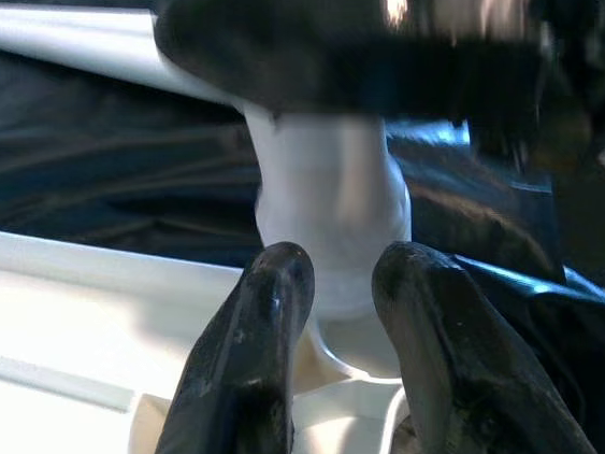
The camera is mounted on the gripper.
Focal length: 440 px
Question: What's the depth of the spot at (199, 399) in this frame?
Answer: 2.4 inches

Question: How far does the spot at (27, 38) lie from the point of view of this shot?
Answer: 13.5 inches

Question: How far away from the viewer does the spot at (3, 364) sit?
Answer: 6.7 inches

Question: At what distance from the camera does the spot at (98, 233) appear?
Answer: 8.6 inches

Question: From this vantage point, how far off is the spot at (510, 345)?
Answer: 2.5 inches

